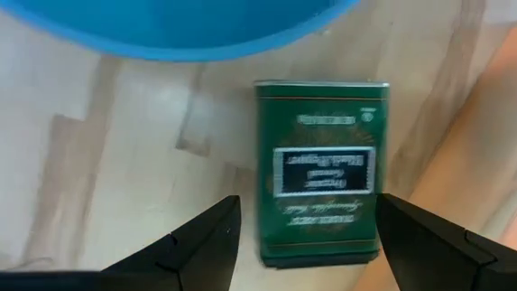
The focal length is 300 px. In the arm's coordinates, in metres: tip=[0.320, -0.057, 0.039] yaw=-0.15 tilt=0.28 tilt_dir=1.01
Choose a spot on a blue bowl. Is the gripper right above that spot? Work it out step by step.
Blue bowl: pixel (155, 30)
Going straight down, the gripper lands at: (306, 198)
Gap right in the picture ≈ -0.061 m
Gap up in the picture ≈ 0.069 m
Picture right, in the arm's axes = (cos(yaw), sin(yaw)) = (cos(-0.15), sin(-0.15)) = (0.989, -0.149)
Picture up, in the arm's axes = (-sin(yaw), cos(yaw)) = (0.149, 0.989)
Move = gap right × picture right + gap up × picture up = -0.061 × (0.989, -0.149) + 0.069 × (0.149, 0.989) = (-0.050, 0.077) m
New position = tip + move = (0.320, -0.057) + (-0.050, 0.077) = (0.270, 0.020) m
Length of the move = √((-0.050)² + 0.077²) = 0.092 m
Lined up (within 0.02 m)? 0.092 ≥ 0.02, so no
